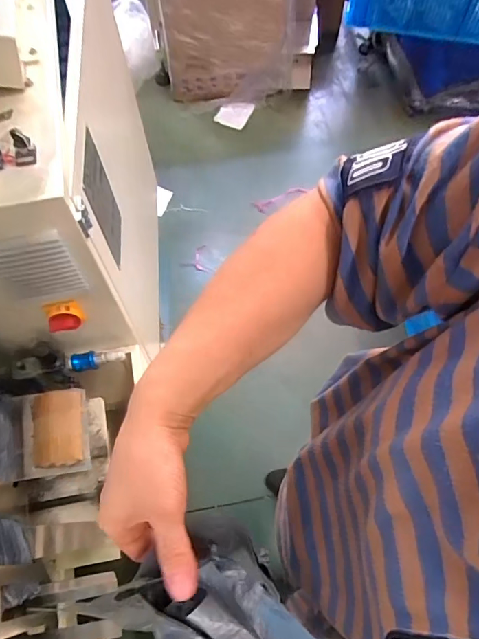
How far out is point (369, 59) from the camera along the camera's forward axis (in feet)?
6.868

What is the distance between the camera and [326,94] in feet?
6.489

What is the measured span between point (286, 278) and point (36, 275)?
1.878 feet

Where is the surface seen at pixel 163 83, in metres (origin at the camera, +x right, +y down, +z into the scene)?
(-0.314, -0.895, 2.023)

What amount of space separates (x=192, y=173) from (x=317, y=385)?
3.302 feet

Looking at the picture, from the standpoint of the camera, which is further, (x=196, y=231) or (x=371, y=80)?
(x=371, y=80)

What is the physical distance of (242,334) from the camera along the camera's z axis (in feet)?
0.987

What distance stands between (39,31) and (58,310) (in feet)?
1.461

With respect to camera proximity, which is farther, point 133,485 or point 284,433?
point 284,433

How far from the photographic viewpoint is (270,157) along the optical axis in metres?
1.851

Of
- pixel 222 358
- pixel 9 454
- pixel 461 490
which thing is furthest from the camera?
pixel 9 454

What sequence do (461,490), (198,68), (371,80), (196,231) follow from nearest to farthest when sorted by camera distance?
1. (461,490)
2. (196,231)
3. (198,68)
4. (371,80)

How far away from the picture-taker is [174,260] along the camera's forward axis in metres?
1.622

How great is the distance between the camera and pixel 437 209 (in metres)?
0.259

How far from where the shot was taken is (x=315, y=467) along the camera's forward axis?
33.8cm

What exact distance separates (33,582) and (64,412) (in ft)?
1.035

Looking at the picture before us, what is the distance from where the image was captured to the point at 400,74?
198.1 centimetres

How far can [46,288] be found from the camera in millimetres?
773

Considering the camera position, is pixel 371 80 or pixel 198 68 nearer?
pixel 198 68

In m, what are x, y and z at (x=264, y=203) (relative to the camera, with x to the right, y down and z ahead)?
(0.096, -0.393, 1.786)

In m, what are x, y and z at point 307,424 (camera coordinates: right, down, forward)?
(0.201, 0.333, 1.224)

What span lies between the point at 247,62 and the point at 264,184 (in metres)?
0.476

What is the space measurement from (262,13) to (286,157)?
0.450 m
